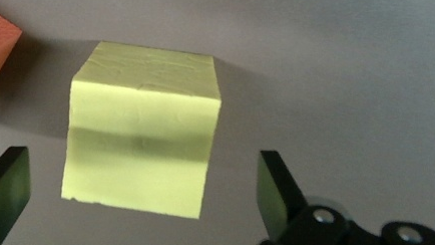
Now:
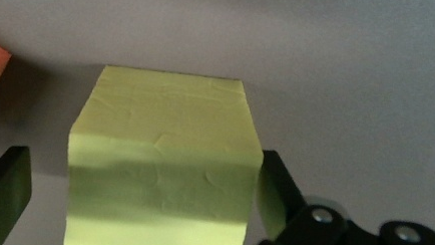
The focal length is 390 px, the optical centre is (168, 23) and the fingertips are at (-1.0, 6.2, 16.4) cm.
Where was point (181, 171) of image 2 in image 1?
[158, 111]
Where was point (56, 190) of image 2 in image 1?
[56, 150]
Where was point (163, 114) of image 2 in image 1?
[146, 73]
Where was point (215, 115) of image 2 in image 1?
[188, 76]
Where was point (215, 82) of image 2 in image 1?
[191, 56]
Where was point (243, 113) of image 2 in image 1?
[210, 75]
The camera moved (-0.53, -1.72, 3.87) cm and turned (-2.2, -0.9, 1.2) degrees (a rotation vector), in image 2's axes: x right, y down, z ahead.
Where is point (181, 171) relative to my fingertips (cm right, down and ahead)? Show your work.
In image 1: (158, 111)
Lens distortion: small
Without the rotation = (158, 111) rotated by (2.2, 0.9, -1.2) degrees = (166, 95)
Disparity in y = 95 - 171 = -76 px
Pixels from centre = 95 - 23 = 72 px
Depth = (focal length * move down - pixels from centre * move ahead) / disparity = (390 * (-1.72) - 72 * 3.87) / (-76) = (-670.8 - 278.64) / (-76) = -949.44 / (-76) = 12.5 cm
Right of the camera = (x - centre x) * depth / focal length = (181 - 168) * 12.5 / 390 = 0.4 cm
Down from the camera = (y - centre y) * depth / focal length = (171 - 23) * 12.5 / 390 = 4.7 cm
From the fingertips = (right, down, depth) - fingertips = (0.4, 4.7, 12.5) - (-1.0, 6.2, 16.4) = (1.4, -1.5, -3.9) cm
Between the fingers? maybe
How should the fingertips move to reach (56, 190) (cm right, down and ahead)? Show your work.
In image 1: (56, 150)
Lens distortion: small
Without the rotation = (56, 150) rotated by (2.2, 0.9, -1.2) degrees = (66, 135)
Disparity in y = 135 - 190 = -55 px
Pixels from centre = 135 - 23 = 112 px
Depth = (focal length * move down - pixels from centre * move ahead) / disparity = (390 * (-1.72) - 112 * 3.87) / (-55) = (-670.8 - 433.44) / (-55) = -1104.24 / (-55) = 20.1 cm
Right of the camera = (x - centre x) * depth / focal length = (56 - 168) * 20.1 / 390 = -5.8 cm
Down from the camera = (y - centre y) * depth / focal length = (190 - 23) * 20.1 / 390 = 8.6 cm
From the fingertips = (right, down, depth) - fingertips = (-5.8, 8.6, 20.1) - (-1.0, 6.2, 16.4) = (-4.8, 2.4, 3.7) cm
Between the fingers? no
